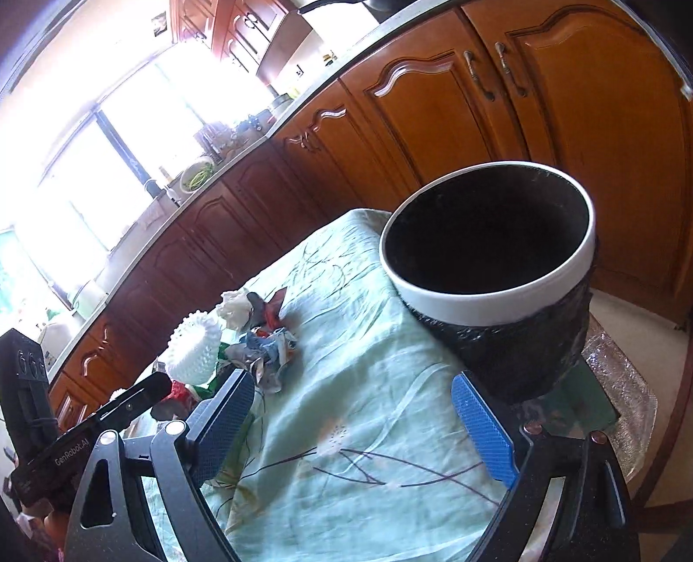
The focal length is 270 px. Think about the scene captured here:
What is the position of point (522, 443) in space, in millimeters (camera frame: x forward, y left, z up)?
(58, -54, -49)

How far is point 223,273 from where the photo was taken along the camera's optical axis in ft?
4.904

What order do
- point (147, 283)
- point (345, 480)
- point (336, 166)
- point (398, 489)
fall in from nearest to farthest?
point (398, 489), point (345, 480), point (336, 166), point (147, 283)

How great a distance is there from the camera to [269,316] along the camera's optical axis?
296 millimetres

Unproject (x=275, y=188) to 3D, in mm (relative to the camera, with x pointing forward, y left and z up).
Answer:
(1499, 422, 553)

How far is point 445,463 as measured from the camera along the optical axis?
11.4cm

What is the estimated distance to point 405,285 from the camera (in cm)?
19.1

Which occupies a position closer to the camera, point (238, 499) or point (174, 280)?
point (238, 499)

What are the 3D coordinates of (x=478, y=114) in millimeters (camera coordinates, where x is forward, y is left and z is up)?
(437, -273, 355)

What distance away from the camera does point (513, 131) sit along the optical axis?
39.9 centimetres

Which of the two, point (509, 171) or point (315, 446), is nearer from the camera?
point (315, 446)

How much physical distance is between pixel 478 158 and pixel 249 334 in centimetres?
60.3

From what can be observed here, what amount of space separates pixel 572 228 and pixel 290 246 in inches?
61.83

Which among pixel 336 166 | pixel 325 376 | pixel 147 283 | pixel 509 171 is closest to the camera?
pixel 325 376

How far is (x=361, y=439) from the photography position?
6.04 inches

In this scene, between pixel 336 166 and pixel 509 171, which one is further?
pixel 336 166

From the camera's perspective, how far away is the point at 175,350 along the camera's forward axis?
25.1cm

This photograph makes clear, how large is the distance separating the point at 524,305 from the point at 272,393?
8.80 inches

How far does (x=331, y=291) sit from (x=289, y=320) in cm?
6.2

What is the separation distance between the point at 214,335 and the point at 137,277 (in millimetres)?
1474

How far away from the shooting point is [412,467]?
0.401ft

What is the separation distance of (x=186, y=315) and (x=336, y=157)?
1.246m

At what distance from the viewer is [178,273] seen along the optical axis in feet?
4.484
